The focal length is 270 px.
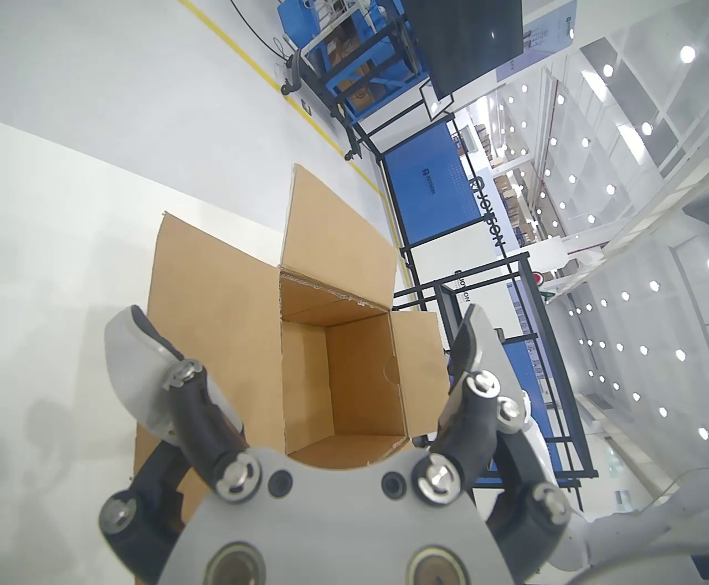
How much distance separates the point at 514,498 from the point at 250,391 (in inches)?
6.77

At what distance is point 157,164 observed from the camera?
1.014 metres

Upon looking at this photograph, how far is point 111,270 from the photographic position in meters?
0.276

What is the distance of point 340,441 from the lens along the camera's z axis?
1.489 feet

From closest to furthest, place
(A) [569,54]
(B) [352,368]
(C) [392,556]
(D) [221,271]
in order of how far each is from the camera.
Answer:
(C) [392,556] < (D) [221,271] < (B) [352,368] < (A) [569,54]

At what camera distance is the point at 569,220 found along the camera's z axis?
171.71 inches

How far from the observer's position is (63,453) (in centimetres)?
20.0

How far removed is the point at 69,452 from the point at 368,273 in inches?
15.20

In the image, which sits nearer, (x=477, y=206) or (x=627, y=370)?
(x=477, y=206)

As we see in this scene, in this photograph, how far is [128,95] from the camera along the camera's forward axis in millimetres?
970

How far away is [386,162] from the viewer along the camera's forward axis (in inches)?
147.48

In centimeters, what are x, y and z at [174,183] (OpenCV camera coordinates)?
(-67.7, -46.9, 106.5)

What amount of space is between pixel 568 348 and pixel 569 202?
8.400 feet

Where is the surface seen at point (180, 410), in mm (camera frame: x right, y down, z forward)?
(-45, 32, 73)

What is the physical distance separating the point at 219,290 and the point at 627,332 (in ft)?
19.188

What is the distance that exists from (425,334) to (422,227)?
3.154 metres

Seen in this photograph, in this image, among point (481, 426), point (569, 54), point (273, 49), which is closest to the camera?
point (481, 426)

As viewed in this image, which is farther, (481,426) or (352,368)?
(352,368)

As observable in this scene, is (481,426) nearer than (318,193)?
Yes

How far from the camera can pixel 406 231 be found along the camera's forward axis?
350.2cm

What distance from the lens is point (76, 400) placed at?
0.723 feet

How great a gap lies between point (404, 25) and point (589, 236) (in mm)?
3853

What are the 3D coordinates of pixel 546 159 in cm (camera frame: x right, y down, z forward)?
(358.8, -238.8, 436.7)
